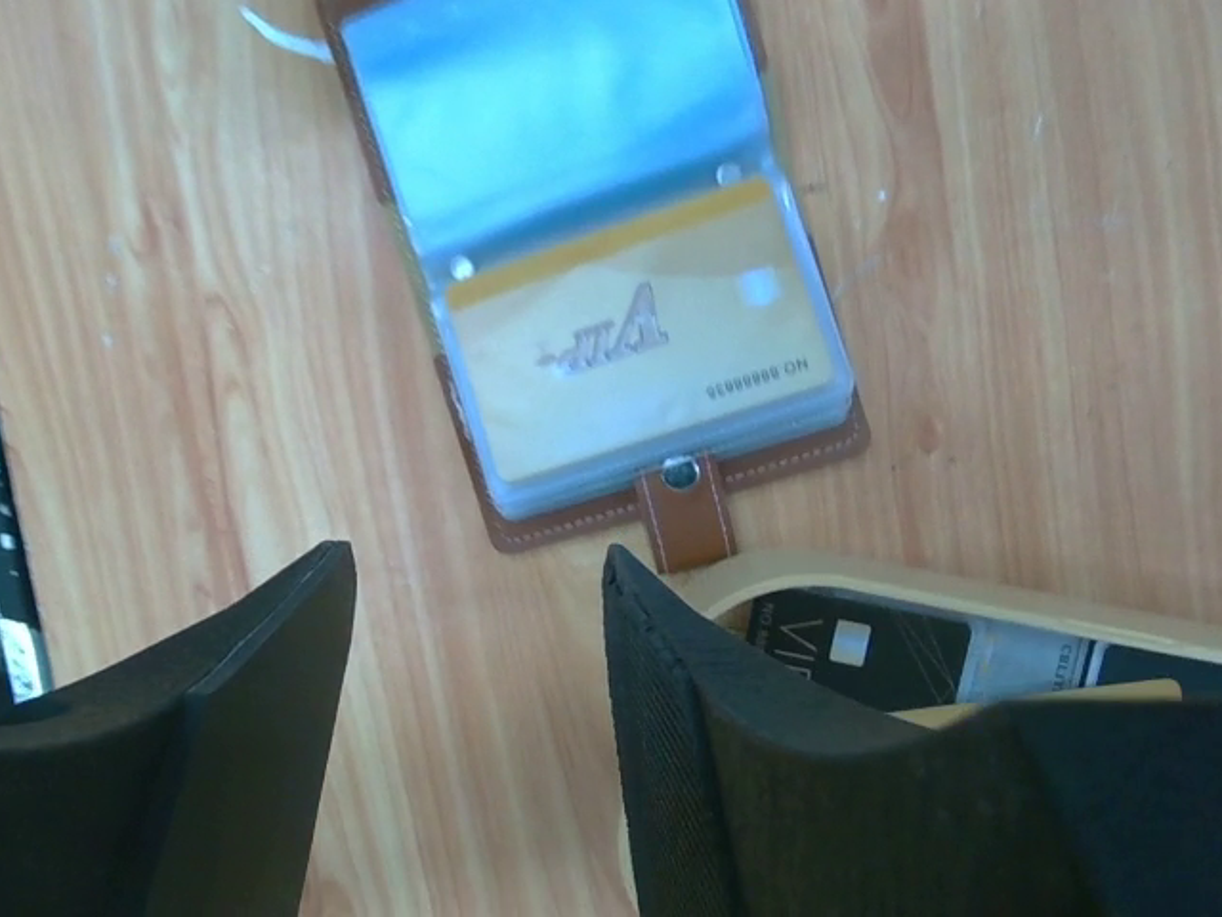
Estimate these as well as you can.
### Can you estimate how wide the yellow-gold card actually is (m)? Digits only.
0.055

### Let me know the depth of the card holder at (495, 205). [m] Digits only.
0.210

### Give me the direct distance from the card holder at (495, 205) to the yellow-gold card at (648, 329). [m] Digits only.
0.050

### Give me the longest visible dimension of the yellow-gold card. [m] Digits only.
0.089

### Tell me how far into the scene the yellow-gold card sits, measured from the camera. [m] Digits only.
0.204

